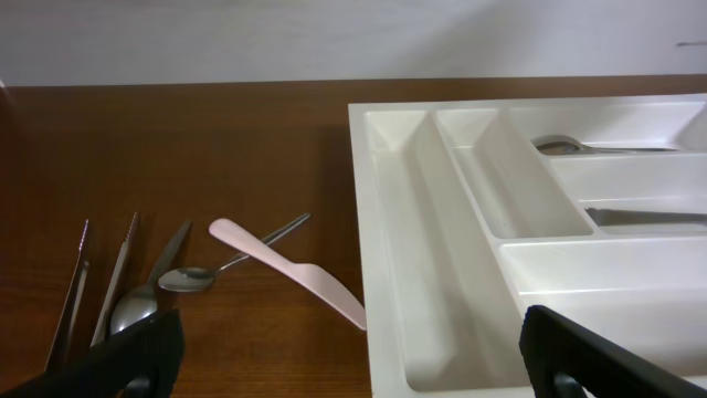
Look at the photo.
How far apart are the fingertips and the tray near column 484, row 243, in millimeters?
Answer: 190
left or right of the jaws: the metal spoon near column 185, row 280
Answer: left
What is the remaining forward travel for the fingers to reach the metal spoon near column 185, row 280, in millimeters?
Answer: 151
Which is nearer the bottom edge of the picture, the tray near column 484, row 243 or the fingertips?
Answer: the fingertips
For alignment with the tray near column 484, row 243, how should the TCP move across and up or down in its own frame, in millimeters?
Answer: right by 95, then down by 71
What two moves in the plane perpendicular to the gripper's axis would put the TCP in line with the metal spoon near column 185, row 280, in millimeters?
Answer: left by 132, then down by 107
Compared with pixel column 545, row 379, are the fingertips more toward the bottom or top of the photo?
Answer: top
